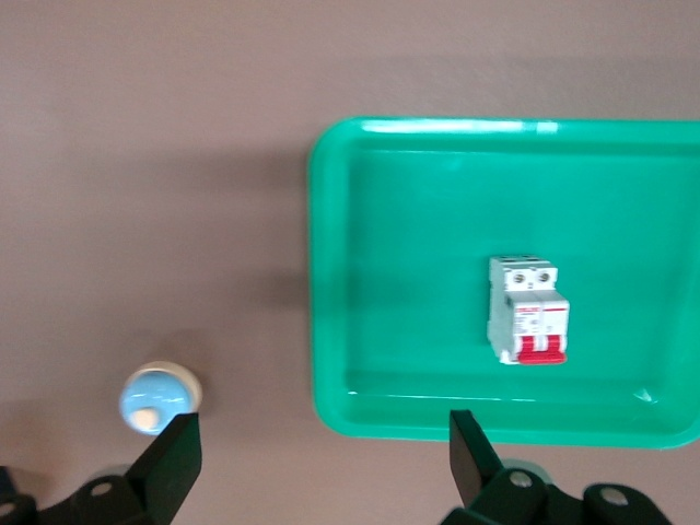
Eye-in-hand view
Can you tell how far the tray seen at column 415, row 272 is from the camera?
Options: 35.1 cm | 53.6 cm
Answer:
35.1 cm
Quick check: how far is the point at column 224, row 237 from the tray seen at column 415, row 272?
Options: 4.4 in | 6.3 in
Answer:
6.3 in
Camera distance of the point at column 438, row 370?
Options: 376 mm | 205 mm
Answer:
376 mm
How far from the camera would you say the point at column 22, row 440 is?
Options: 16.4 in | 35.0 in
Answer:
16.4 in
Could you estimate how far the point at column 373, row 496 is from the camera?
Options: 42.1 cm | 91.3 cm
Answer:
42.1 cm
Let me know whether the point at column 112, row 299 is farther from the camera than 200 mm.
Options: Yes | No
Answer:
Yes
